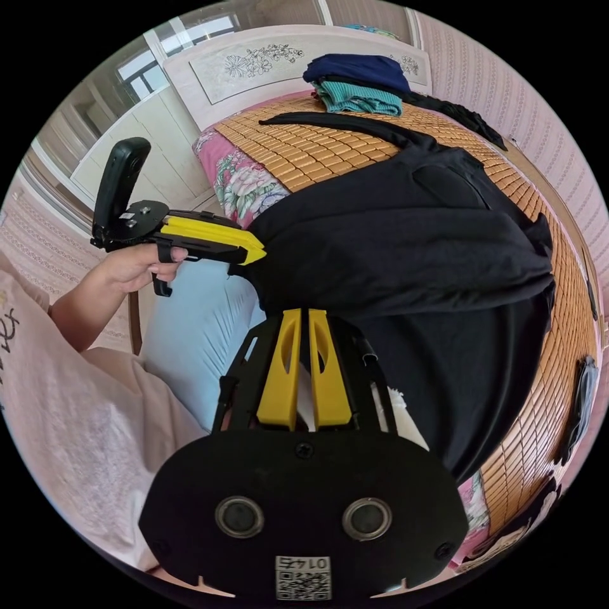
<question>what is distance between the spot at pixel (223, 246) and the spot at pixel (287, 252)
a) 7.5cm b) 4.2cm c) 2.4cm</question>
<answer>a)</answer>
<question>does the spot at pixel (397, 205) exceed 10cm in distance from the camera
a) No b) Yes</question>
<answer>b)</answer>
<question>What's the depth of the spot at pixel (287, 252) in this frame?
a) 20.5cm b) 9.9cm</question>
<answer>a)</answer>
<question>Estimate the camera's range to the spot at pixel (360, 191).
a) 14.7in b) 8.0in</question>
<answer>b)</answer>
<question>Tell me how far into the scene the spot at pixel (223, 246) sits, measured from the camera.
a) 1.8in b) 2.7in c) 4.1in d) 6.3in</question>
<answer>d)</answer>
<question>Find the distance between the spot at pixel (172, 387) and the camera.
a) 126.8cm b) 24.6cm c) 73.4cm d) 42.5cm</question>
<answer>b)</answer>
